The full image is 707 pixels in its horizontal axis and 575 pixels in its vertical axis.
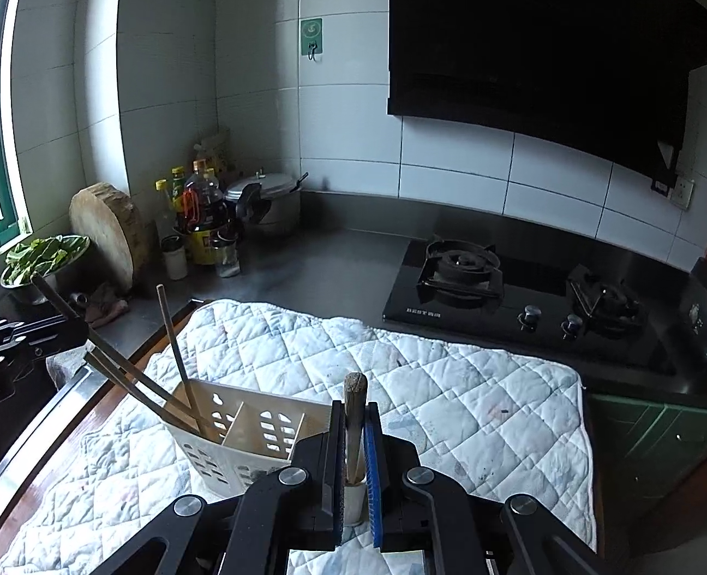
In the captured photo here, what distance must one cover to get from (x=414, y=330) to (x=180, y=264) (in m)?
0.610

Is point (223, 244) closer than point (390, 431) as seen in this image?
No

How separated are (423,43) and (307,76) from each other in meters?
0.379

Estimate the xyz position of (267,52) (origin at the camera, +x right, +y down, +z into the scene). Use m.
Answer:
(-0.274, -0.783, 0.880)

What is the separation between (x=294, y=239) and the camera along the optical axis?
101.5cm

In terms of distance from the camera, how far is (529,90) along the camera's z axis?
2.233 ft

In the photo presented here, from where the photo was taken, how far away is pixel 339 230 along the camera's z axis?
1.080m

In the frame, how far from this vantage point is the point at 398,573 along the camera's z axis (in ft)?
0.807

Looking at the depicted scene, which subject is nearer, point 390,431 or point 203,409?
point 203,409

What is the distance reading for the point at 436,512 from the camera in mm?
60

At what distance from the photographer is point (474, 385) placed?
1.576 feet

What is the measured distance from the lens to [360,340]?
1.873ft

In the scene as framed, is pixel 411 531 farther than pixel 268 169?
No

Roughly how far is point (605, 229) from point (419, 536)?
3.721ft

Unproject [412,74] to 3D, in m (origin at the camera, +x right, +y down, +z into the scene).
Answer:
(0.155, -0.573, 0.759)

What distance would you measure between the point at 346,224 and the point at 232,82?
661 millimetres

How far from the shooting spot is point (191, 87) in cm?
86.8
